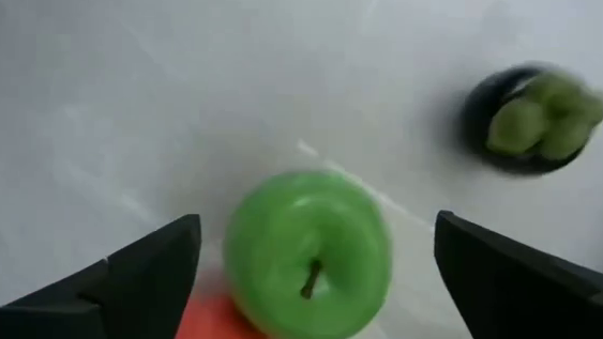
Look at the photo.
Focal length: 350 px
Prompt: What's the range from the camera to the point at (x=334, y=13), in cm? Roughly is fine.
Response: 22 cm

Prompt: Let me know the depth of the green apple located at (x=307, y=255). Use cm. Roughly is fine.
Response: 14 cm

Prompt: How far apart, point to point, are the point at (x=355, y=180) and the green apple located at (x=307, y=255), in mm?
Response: 83 mm

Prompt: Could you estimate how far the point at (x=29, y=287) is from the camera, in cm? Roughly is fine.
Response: 19 cm

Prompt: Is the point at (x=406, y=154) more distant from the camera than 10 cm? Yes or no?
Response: yes

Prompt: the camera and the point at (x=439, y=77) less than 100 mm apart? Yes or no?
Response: no

